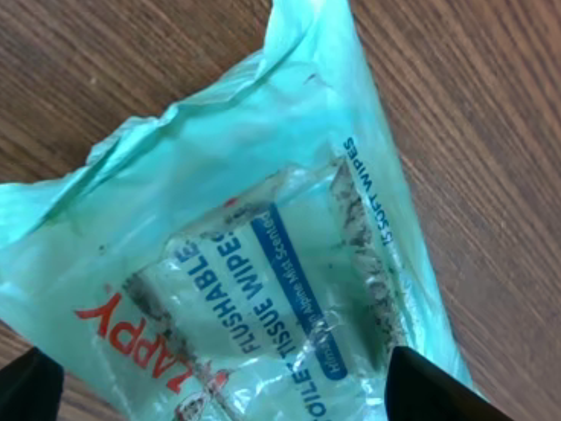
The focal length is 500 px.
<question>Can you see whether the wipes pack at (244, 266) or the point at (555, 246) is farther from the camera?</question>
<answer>point at (555, 246)</answer>
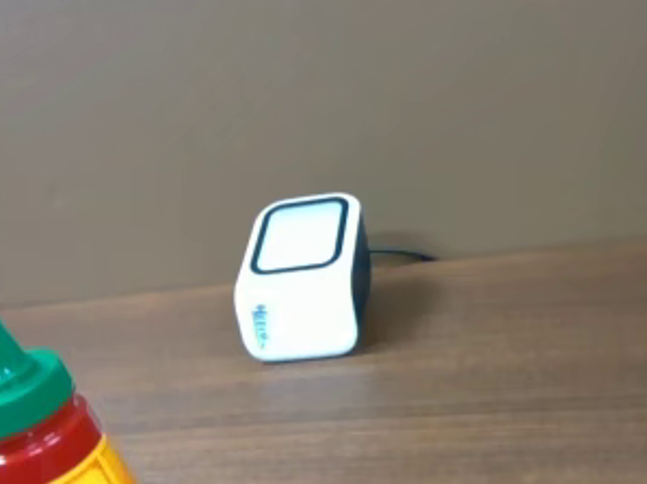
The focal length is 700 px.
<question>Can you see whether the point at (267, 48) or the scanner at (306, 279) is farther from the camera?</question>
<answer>point at (267, 48)</answer>
